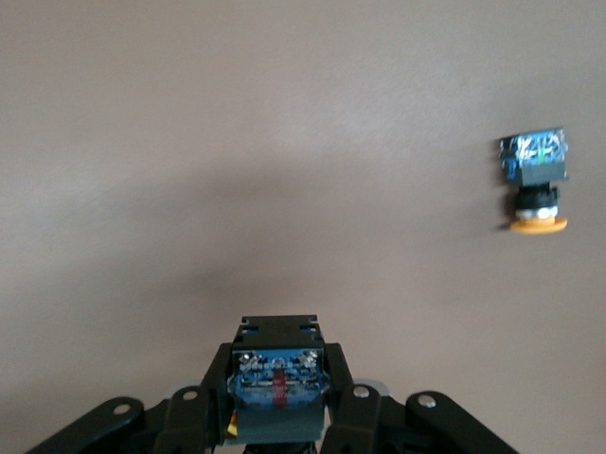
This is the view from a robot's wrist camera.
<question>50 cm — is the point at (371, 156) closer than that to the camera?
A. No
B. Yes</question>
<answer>B. Yes</answer>
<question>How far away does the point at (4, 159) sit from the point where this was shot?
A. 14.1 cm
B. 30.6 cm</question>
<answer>B. 30.6 cm</answer>
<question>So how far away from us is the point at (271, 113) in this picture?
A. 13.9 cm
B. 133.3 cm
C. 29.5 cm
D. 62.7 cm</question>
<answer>C. 29.5 cm</answer>
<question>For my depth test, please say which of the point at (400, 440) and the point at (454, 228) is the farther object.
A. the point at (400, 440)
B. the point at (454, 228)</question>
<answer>B. the point at (454, 228)</answer>
